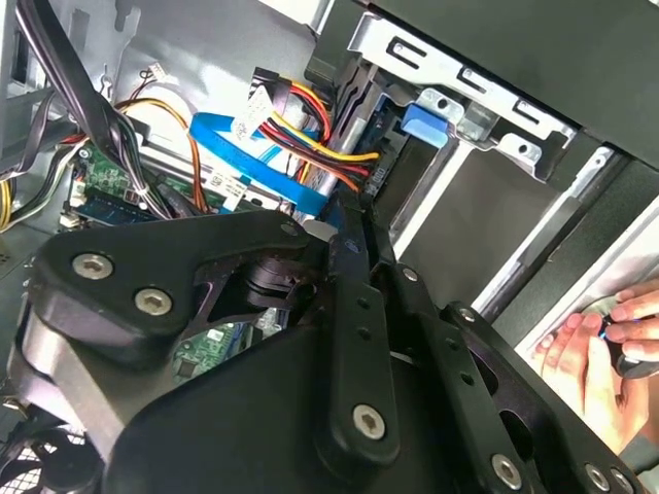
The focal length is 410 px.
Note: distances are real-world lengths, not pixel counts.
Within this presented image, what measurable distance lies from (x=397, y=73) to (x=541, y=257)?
9.0cm

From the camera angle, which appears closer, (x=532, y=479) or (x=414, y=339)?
(x=532, y=479)

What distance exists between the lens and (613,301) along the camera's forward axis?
0.380 metres

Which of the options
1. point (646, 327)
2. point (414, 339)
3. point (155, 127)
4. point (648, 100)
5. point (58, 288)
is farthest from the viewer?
point (646, 327)

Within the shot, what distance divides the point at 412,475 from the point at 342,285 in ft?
0.133

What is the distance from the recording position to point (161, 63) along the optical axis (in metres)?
0.275

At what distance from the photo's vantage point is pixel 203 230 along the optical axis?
9.2 cm

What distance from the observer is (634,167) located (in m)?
0.138

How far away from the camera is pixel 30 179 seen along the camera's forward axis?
305mm

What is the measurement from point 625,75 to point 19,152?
0.884ft

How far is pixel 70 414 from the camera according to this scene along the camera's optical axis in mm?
70

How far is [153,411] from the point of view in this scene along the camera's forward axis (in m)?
0.057

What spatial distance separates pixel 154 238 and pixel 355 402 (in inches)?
1.99

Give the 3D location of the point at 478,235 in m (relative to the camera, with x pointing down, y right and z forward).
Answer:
(-0.005, 0.081, 0.221)

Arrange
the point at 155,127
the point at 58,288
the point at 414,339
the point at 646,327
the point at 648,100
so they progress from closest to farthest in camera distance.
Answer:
the point at 58,288
the point at 414,339
the point at 648,100
the point at 155,127
the point at 646,327

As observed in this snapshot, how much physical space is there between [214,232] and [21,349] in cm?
4.2

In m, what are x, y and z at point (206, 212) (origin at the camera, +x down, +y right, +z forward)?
(-0.021, -0.077, 0.261)

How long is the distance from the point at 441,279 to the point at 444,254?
18 millimetres

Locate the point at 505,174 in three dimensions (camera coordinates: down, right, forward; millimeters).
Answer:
(-38, 95, 217)

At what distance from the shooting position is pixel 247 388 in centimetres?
6.7

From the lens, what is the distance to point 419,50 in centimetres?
12.3

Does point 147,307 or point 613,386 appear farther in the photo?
point 613,386

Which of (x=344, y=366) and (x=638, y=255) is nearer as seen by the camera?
(x=344, y=366)
